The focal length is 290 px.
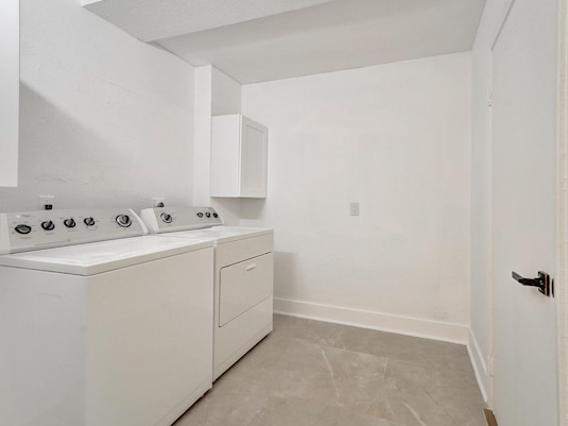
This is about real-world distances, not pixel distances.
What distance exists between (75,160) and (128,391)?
1379 mm

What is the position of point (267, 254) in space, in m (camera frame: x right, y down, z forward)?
(-0.13, 0.34, 2.40)

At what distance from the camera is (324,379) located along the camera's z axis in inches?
71.9

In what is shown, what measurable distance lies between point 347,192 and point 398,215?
0.51 m

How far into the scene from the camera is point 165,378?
4.62ft

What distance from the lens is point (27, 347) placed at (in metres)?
1.16

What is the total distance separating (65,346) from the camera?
110cm

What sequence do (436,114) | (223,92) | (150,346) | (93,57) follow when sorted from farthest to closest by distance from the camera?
1. (223,92)
2. (436,114)
3. (93,57)
4. (150,346)

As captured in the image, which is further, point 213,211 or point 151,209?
point 213,211

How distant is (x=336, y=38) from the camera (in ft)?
7.29

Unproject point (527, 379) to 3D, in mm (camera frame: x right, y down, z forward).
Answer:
(858, 587, 962)

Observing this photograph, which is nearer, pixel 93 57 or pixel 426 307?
pixel 93 57

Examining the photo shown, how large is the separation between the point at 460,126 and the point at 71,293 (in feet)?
9.02

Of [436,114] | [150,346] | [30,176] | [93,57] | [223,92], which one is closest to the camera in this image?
[150,346]

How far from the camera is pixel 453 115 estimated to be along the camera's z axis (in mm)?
2345

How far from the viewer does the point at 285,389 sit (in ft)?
5.69

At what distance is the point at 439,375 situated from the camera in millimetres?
1838

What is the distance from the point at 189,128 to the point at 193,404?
2187 millimetres

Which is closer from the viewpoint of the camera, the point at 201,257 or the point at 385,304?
the point at 201,257

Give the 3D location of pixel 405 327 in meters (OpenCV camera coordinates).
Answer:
(1.08, 1.01, 2.48)

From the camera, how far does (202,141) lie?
2.77 m

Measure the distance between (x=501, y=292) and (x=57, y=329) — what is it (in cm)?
191

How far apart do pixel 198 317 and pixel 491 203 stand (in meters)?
1.77
